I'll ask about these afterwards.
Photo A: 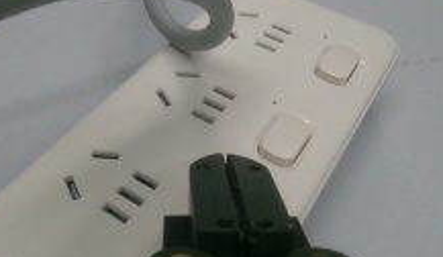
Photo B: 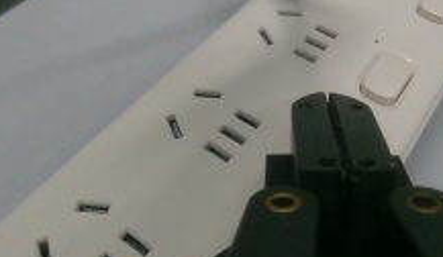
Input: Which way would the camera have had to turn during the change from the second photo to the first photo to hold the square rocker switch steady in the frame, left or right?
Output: Left.
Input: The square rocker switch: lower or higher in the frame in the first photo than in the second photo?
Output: Lower.
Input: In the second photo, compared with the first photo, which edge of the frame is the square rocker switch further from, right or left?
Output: Left.
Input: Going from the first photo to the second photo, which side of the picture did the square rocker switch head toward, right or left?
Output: Right.
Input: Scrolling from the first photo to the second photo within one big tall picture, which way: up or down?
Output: Down.
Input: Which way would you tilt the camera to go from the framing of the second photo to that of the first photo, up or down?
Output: Up.
